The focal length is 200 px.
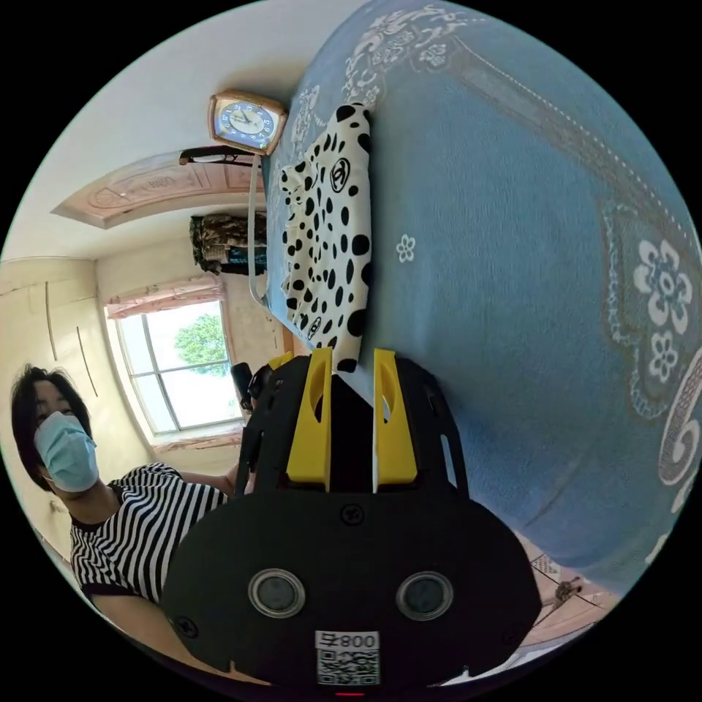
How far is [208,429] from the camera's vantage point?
3474mm

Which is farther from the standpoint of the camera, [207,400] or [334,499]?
[207,400]

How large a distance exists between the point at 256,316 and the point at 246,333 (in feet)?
1.15

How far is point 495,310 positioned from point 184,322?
3.96 meters

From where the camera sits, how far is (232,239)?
1.82 m

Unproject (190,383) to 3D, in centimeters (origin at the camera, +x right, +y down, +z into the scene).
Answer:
(-310.4, 50.8, 313.9)

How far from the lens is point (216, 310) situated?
287.6cm

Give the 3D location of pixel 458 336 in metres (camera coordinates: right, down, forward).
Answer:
(0.053, -0.011, 0.096)

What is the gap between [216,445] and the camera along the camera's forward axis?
132.44 inches

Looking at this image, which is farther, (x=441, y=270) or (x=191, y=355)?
(x=191, y=355)

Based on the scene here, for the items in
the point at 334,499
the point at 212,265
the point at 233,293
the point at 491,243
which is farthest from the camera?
the point at 233,293

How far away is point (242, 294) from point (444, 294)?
11.519ft

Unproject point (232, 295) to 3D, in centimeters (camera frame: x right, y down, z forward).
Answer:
(-193.9, -97.2, 286.4)

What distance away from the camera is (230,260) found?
2149mm

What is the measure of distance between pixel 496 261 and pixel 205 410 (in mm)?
4737

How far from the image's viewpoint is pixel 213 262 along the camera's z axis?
6.543 ft

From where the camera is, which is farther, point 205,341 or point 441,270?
point 205,341

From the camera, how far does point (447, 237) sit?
0.292ft

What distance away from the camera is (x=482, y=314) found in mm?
82

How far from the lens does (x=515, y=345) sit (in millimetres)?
70

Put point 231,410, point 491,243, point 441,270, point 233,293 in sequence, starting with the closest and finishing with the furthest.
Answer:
point 491,243, point 441,270, point 233,293, point 231,410

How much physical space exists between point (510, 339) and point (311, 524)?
9.7 centimetres

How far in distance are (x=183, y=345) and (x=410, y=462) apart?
4.10 m
